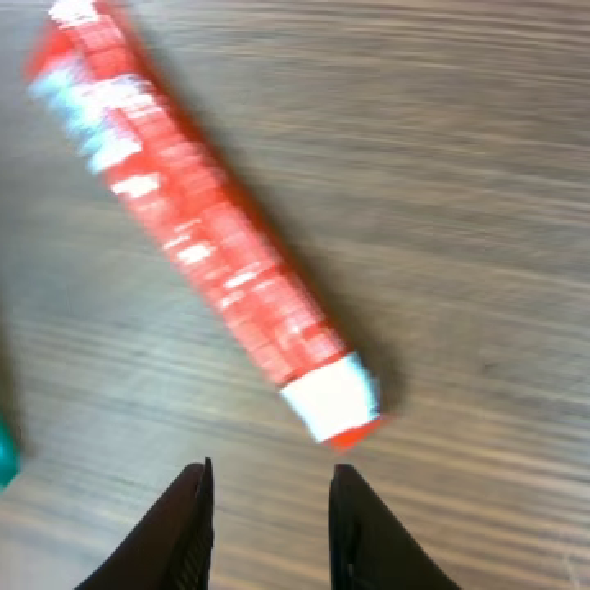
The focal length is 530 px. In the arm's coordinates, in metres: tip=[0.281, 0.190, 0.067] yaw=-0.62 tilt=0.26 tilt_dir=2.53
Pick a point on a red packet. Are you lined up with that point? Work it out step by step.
Red packet: at (90, 72)
Going straight down, the gripper lands at: (329, 324)
Offset right in the picture ≈ -0.073 m
Offset up in the picture ≈ 0.066 m
Picture right, in the arm's axes = (cos(yaw), sin(yaw)) = (cos(-0.62), sin(-0.62)) = (0.814, -0.581)
Picture up, in the arm's axes = (-sin(yaw), cos(yaw)) = (0.581, 0.814)
Move = offset right * picture right + offset up * picture up = -0.073 * (0.814, -0.581) + 0.066 * (0.581, 0.814) = (-0.021, 0.096) m
New position = tip + move = (0.281, 0.190) + (-0.021, 0.096) = (0.260, 0.286) m
Length of the move = sqrt((-0.021)^2 + 0.096^2) = 0.098 m
Lined up (within 0.02 m)? 0.098 >= 0.02, so no
